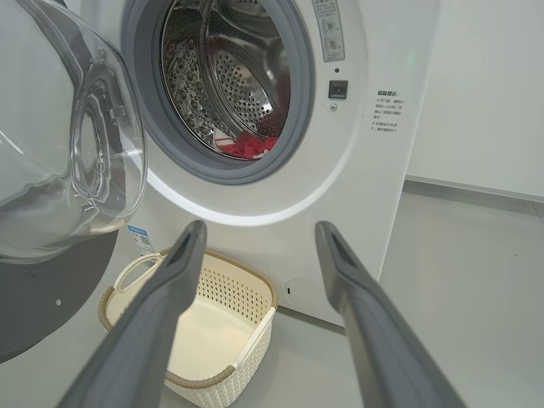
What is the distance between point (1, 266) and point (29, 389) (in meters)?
0.412

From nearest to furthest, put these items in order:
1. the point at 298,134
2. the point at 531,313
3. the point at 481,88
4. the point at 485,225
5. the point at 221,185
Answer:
the point at 298,134, the point at 221,185, the point at 531,313, the point at 481,88, the point at 485,225

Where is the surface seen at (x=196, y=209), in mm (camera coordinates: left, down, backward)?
(142, 10, -515)

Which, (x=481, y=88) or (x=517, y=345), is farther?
(x=481, y=88)

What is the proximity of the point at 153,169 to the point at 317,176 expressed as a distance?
309mm

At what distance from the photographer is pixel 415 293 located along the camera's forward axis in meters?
0.628

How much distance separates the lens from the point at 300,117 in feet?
1.169

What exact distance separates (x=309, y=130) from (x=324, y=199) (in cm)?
9.6

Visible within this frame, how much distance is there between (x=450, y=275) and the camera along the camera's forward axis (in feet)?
2.206

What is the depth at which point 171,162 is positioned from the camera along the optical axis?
19.42 inches

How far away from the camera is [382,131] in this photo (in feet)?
1.046

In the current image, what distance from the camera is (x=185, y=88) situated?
65.5 cm

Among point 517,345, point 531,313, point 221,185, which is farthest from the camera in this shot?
point 531,313

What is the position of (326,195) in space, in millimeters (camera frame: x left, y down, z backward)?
(-73, -12, -387)

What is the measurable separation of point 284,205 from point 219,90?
18.20 inches

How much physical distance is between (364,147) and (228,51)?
526 mm

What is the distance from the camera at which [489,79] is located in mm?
707

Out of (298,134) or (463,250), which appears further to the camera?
(463,250)

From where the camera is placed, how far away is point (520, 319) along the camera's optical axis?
1.889 feet

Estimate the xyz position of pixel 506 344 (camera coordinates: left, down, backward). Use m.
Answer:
(-0.432, 0.258, -0.532)

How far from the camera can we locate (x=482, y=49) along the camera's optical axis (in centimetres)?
67.9

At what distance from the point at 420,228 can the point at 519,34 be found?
502 mm

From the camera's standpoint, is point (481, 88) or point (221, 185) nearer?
point (221, 185)
